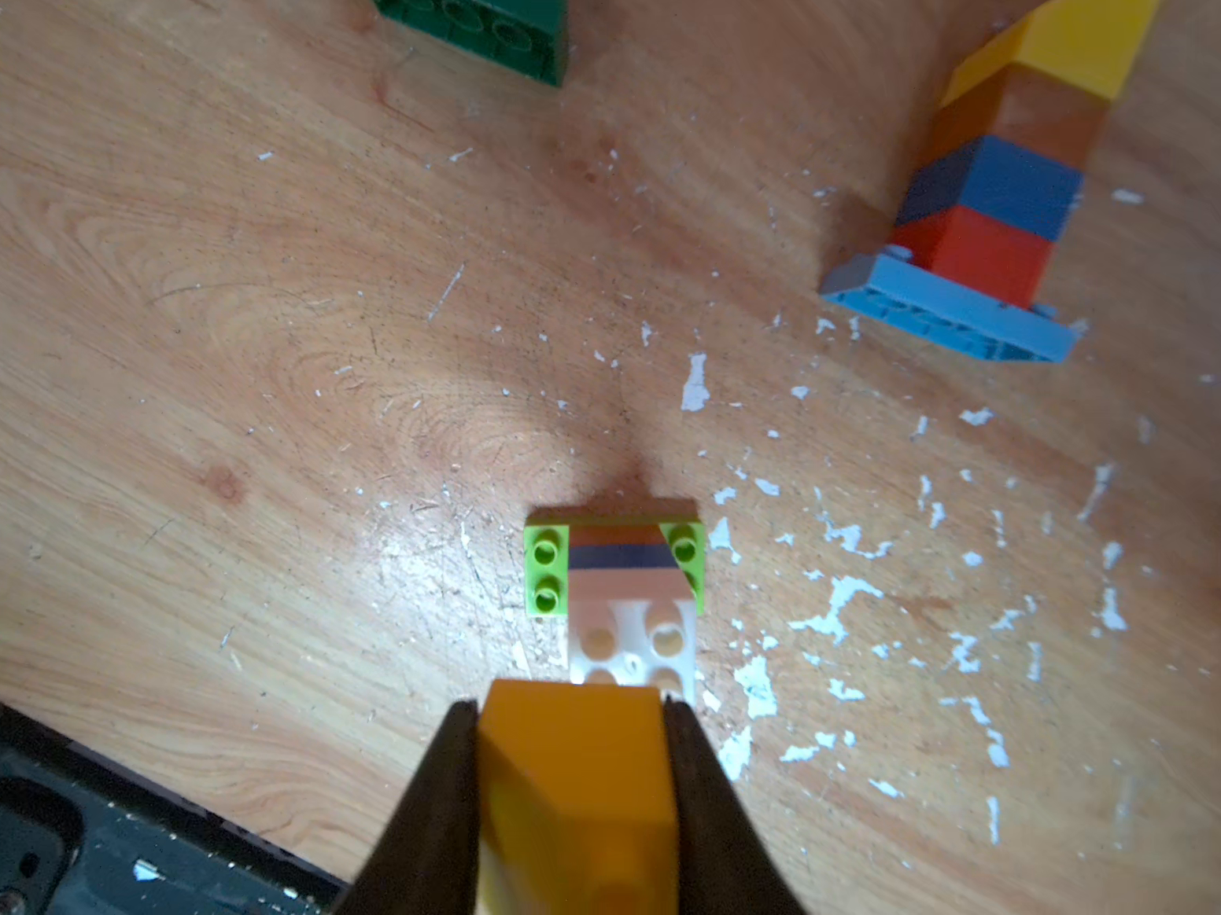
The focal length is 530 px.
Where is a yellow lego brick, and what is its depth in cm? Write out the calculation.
Location: (574, 766)
Opposite edges: (480, 797), (674, 797)
Apparent size = 674 - 480 = 194 px
Physical size ~ 2.6 cm
Distance = focal length * physical size / apparent size = 530 * 2.6 / 194 = 7.1 cm
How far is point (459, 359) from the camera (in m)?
0.187
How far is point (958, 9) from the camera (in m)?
0.173
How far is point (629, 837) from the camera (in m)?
0.063
